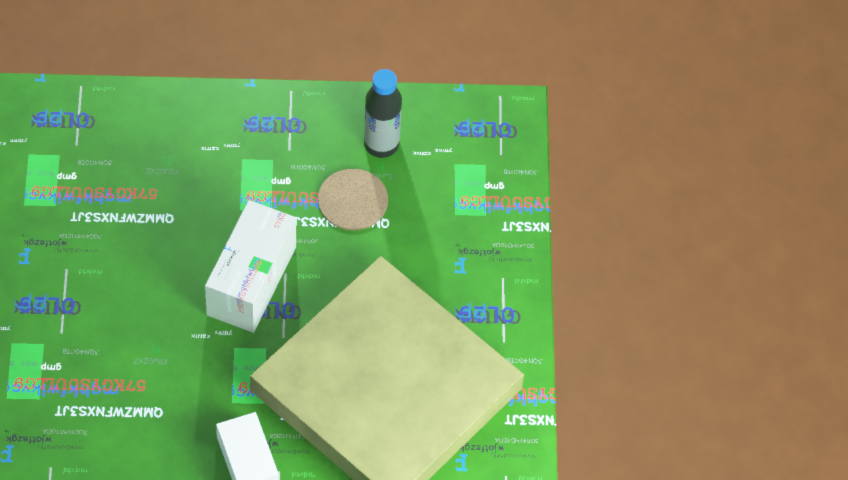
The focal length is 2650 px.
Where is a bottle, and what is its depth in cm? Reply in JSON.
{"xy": [382, 115], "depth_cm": 333.1}
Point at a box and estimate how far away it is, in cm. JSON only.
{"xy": [250, 266], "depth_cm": 324.2}
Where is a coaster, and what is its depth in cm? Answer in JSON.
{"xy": [353, 199], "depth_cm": 338.0}
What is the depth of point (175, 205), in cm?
337.0
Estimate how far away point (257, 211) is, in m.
3.281
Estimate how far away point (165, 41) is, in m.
4.508
